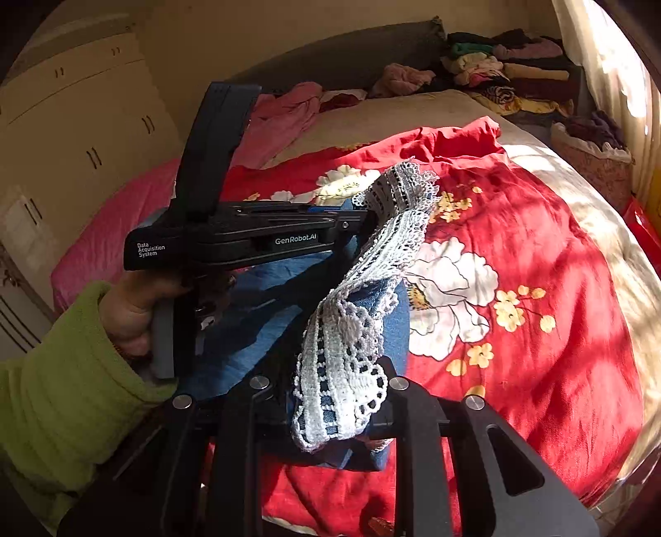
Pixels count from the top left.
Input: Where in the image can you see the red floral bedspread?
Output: column 538, row 264
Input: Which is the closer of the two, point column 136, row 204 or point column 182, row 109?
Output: point column 136, row 204
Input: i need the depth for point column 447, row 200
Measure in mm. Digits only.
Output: 339
